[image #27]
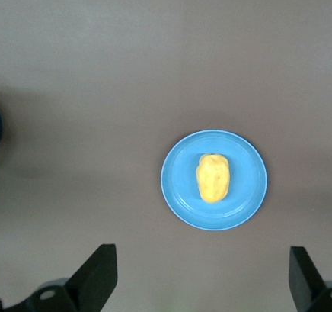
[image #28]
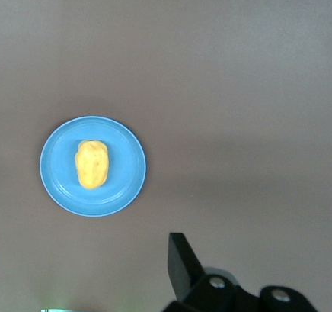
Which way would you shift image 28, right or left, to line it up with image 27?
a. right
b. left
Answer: a
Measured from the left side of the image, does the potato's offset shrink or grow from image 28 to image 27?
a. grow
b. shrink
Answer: a
